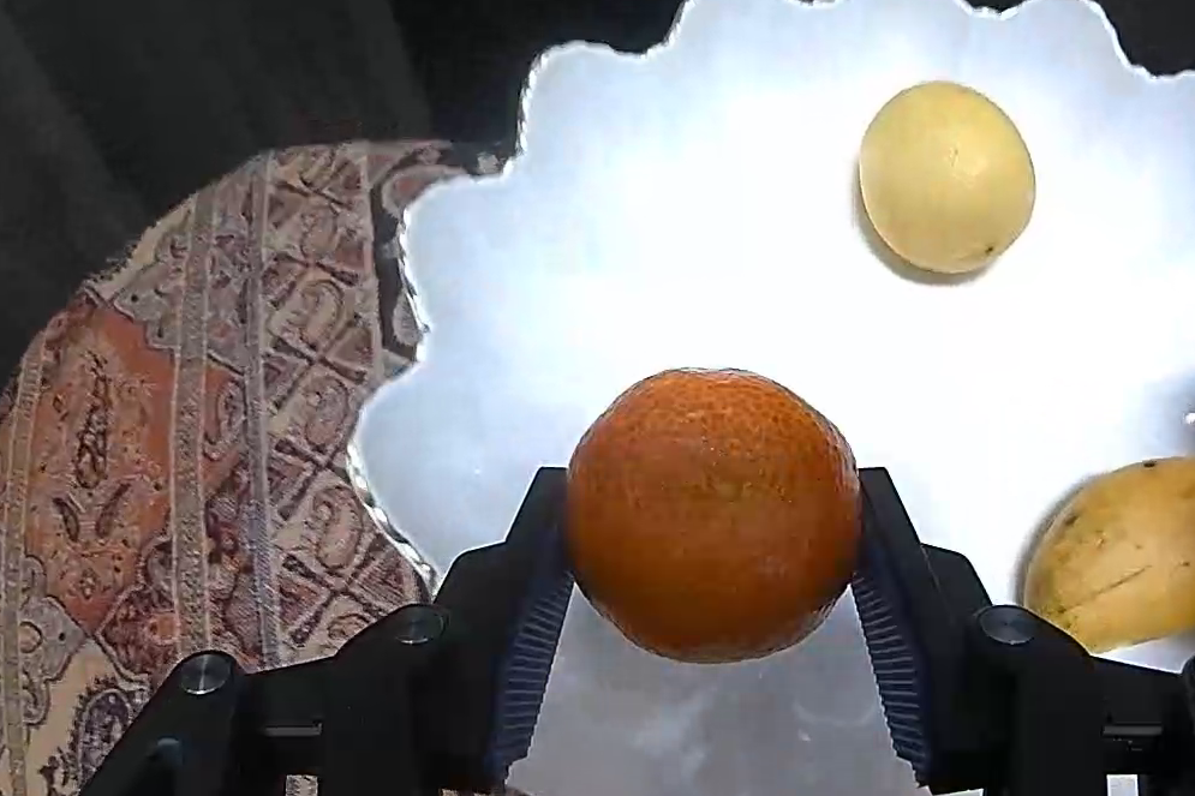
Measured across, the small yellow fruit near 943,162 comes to 5.6cm.
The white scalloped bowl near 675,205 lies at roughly 22.5cm from the camera.
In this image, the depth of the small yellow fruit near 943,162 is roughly 20.1cm.
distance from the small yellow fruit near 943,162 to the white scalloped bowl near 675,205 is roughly 8.1cm
